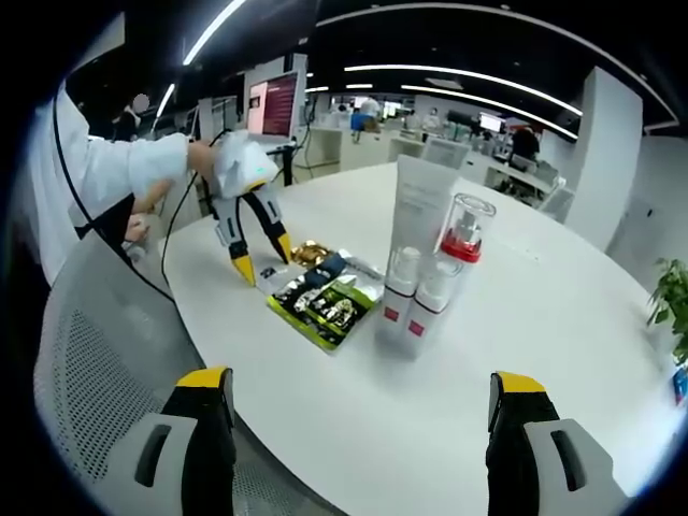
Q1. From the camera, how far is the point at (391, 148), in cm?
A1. Roughly 239.2 cm.

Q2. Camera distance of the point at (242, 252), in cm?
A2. Roughly 27.9 cm.

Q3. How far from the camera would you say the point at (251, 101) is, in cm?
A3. Roughly 65.4 cm.

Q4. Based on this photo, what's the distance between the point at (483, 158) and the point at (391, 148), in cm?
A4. Roughly 110.6 cm.

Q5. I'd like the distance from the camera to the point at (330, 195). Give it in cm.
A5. Roughly 60.0 cm.

